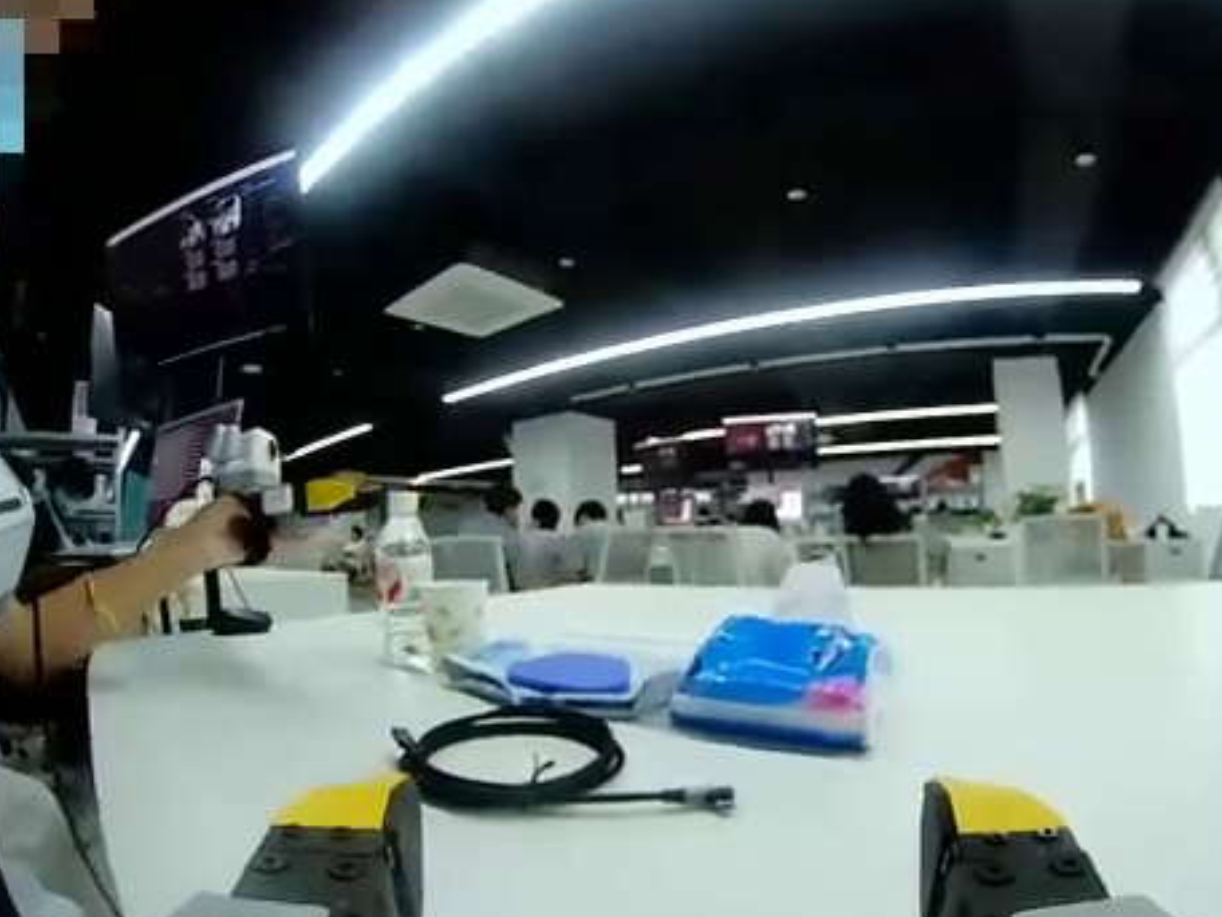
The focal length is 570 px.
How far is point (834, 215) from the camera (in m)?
2.88
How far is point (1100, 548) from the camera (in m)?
2.32
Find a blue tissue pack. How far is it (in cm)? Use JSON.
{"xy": [797, 685], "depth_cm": 34.7}
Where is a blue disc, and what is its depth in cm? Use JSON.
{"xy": [569, 671], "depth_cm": 47.5}
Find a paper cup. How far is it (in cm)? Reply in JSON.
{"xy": [456, 604], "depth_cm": 55.4}
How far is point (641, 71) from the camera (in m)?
1.82
